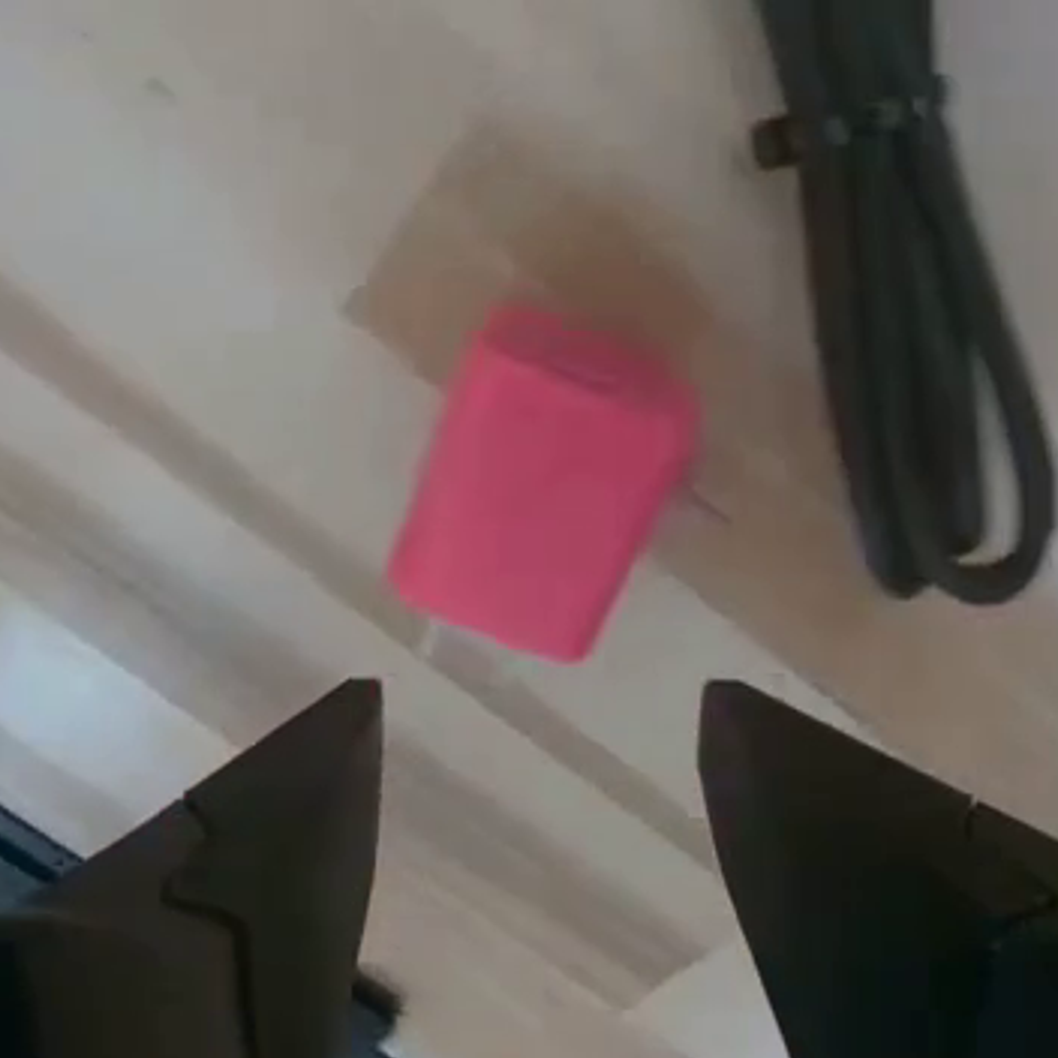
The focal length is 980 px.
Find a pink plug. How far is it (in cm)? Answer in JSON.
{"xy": [542, 479], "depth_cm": 12.8}
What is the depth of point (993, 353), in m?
0.125
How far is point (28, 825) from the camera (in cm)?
22.0
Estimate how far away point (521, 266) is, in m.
0.149
